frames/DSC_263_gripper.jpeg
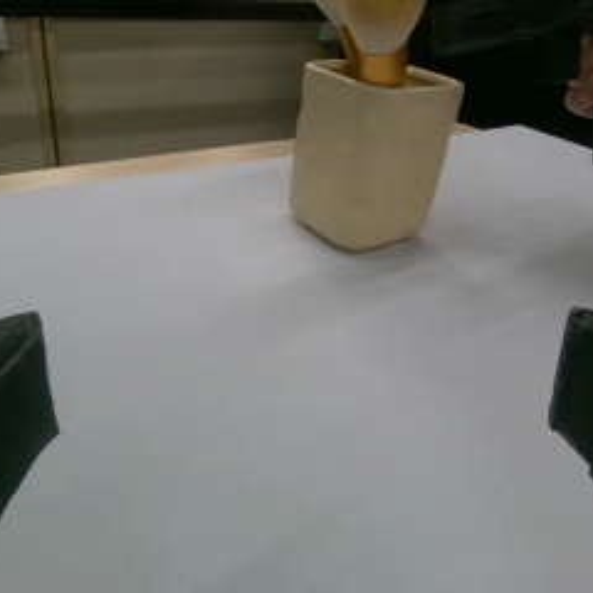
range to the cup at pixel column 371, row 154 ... 0.32 metres
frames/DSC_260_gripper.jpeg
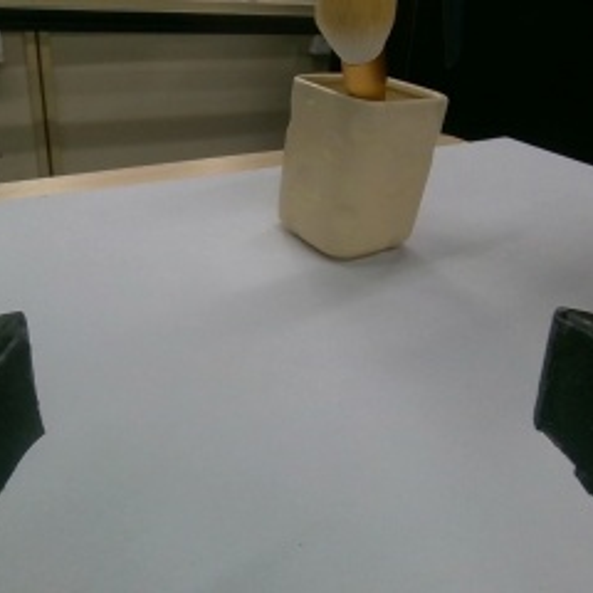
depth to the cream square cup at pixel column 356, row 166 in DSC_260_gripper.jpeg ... 0.33 metres
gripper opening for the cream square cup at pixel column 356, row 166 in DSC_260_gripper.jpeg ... 0.09 metres
